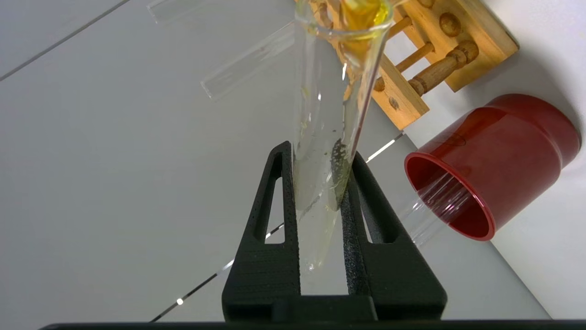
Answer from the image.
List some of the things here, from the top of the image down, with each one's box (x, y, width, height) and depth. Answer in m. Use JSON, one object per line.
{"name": "wooden test tube rack", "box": [312, 0, 207, 130], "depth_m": 0.218}
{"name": "red plastic cup", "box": [405, 94, 175, 147], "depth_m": 0.195}

